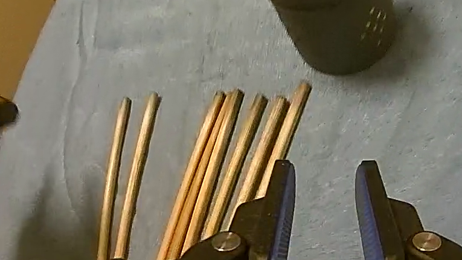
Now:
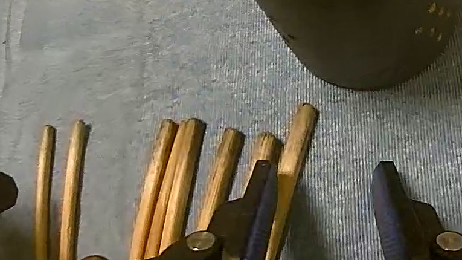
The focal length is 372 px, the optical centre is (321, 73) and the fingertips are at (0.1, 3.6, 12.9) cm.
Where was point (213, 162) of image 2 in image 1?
[246, 114]
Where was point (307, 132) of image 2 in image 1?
[303, 97]
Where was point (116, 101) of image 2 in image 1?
[181, 82]
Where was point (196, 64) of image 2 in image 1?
[239, 59]
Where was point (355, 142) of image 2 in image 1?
[330, 102]
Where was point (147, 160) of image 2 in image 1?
[203, 116]
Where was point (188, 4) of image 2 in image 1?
[235, 23]
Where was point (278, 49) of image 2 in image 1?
[290, 50]
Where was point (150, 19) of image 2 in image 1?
[207, 32]
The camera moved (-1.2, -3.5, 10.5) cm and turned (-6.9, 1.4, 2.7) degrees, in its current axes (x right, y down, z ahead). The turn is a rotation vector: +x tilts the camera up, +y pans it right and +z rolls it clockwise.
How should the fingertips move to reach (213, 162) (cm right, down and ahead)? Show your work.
Match in image 1: (246, 114)
Lens distortion: small
Without the rotation = (246, 114) rotated by (6.9, -1.4, -2.7) degrees = (238, 73)
Shift in y = 73 - 162 = -89 px
Pixels from centre = 73 - 73 = 0 px
Depth = (focal length * move down - pixels from centre * move ahead) / shift = (372 * (-3.5) - 0 * 10.5) / (-89) = (-1302 - 0) / (-89) = -1302 / (-89) = 14.6 cm
Right of the camera ≈ -4.5 cm
Down from the camera ≈ 3.7 cm
From the fingertips = (right, down, depth) - fingertips = (-4.5, 3.7, 14.6) - (0.1, 3.6, 12.9) = (-4.6, 0.1, 1.7) cm
Would the fingertips close on that exact spot? no
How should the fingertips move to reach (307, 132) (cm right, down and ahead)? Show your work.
Match in image 1: (303, 97)
Lens distortion: small
Without the rotation = (303, 97) rotated by (6.9, -1.4, -2.7) degrees = (294, 53)
Shift in y = 53 - 132 = -79 px
Pixels from centre = 53 - 73 = -20 px
Depth = (focal length * move down - pixels from centre * move ahead) / shift = (372 * (-3.5) - (-20) * 10.5) / (-79) = (-1302 - (-210)) / (-79) = -1092 / (-79) = 13.8 cm
Right of the camera = (x - centre x) * depth / focal length = (307 - 321) * 13.8 / 372 = -0.5 cm
Down from the camera = (y - centre y) * depth / focal length = (132 - 73) * 13.8 / 372 = 2.2 cm
From the fingertips = (right, down, depth) - fingertips = (-0.5, 2.2, 13.8) - (0.1, 3.6, 12.9) = (-0.6, -1.4, 0.9) cm
Would the fingertips close on that exact spot? maybe
